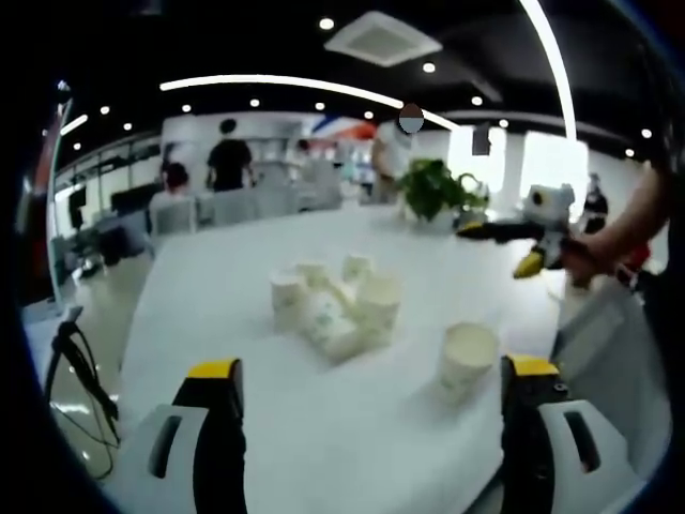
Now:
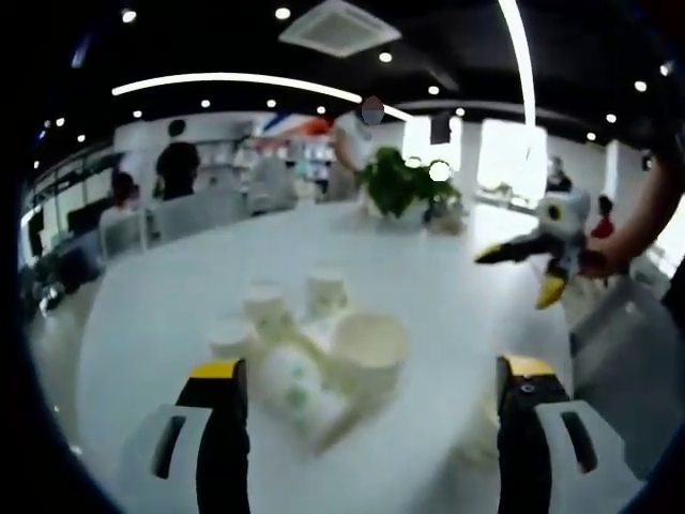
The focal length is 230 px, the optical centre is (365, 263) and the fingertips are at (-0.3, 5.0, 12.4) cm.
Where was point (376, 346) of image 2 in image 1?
[382, 294]
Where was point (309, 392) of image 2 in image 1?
[334, 317]
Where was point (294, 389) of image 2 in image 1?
[324, 315]
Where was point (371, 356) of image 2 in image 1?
[378, 298]
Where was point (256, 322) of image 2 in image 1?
[304, 276]
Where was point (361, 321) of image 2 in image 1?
[377, 280]
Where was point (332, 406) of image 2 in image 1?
[347, 326]
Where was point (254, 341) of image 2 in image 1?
[300, 286]
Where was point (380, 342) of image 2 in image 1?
[385, 292]
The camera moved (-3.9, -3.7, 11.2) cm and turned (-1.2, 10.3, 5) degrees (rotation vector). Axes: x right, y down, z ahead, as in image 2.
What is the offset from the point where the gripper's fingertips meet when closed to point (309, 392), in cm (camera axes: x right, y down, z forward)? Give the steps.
In image 1: (334, 317)
Lens distortion: too large to triangulate
Depth ≈ 16.5 cm
Right of the camera ≈ -4.6 cm
Down from the camera ≈ 10.8 cm
From the fingertips = (right, down, depth) - fingertips = (-4.6, 10.8, 16.5) - (-0.3, 5.0, 12.4) = (-4.3, 5.8, 4.1) cm
Between the fingers? no
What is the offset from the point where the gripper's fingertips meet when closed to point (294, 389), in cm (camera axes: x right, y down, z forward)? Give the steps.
In image 1: (324, 315)
Lens distortion: too large to triangulate
Depth ≈ 16.6 cm
Right of the camera ≈ -5.9 cm
Down from the camera ≈ 10.7 cm
From the fingertips = (right, down, depth) - fingertips = (-5.9, 10.7, 16.6) - (-0.3, 5.0, 12.4) = (-5.6, 5.7, 4.2) cm
Between the fingers? no
